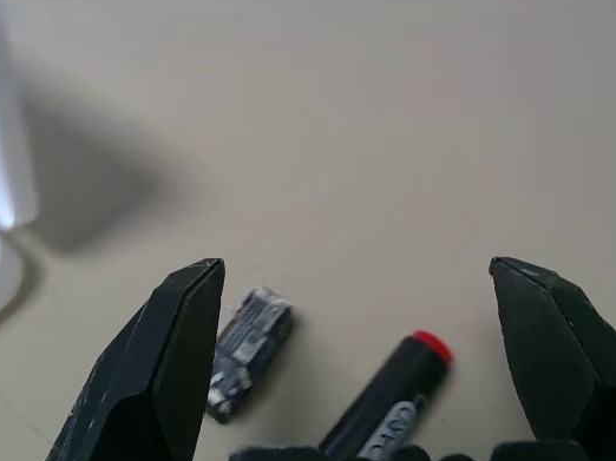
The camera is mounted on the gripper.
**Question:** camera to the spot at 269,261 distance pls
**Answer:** 17.7 cm

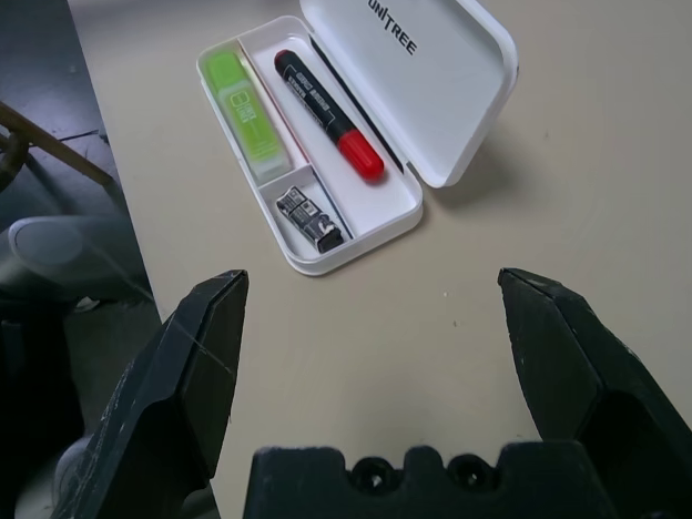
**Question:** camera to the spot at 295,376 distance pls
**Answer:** 22.4 cm

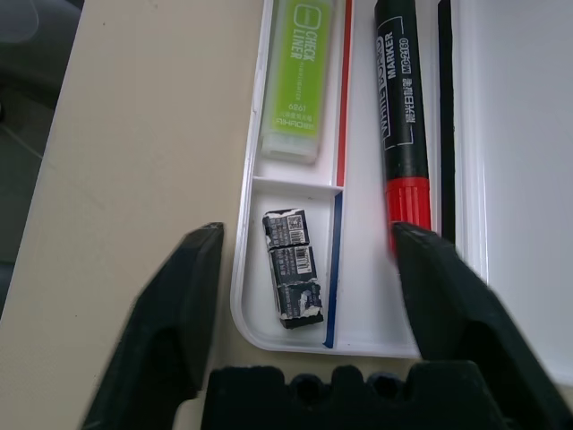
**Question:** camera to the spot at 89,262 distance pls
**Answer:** 13.0 cm

